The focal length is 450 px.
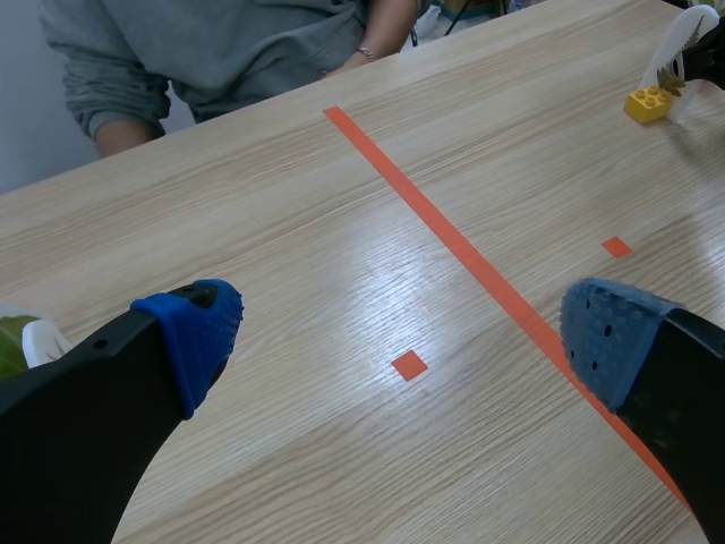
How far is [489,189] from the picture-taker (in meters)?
0.440

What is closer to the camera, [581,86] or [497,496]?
[497,496]

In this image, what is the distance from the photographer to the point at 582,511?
27.2 cm

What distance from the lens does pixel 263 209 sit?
44.1 cm

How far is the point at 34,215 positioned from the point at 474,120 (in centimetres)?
48.2

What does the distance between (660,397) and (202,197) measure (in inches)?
17.57

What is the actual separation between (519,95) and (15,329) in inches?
21.28

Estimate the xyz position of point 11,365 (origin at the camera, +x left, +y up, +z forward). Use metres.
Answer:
(0.219, -0.052, 0.271)

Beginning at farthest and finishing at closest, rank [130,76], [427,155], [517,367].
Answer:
1. [130,76]
2. [427,155]
3. [517,367]

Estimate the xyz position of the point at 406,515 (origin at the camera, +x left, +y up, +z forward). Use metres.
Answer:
(-0.025, -0.146, 0.277)

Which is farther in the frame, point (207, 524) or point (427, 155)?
point (427, 155)

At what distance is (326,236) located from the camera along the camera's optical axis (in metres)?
0.415

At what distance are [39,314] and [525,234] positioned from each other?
1.422 feet

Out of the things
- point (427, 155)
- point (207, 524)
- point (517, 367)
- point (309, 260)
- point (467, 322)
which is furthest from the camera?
point (427, 155)

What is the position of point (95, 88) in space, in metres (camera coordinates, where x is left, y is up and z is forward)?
(0.389, 0.278, 0.633)

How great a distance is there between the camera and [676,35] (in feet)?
1.448

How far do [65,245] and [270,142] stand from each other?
0.233 meters

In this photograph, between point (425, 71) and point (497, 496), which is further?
point (425, 71)

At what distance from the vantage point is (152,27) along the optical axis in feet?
1.919

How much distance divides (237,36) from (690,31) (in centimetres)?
55.4

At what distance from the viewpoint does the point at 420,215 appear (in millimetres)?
424

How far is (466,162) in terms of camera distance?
0.465 m

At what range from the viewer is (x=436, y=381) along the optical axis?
32.7 centimetres
